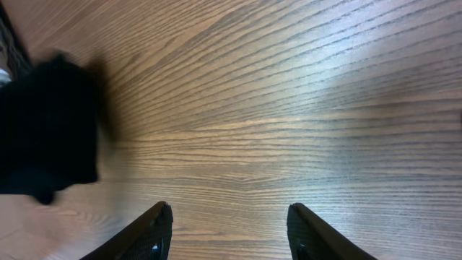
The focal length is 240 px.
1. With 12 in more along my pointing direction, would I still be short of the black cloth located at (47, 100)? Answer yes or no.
No.
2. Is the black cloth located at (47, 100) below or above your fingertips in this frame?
Above.
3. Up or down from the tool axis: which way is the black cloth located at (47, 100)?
Down.
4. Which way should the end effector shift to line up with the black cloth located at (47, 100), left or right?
left
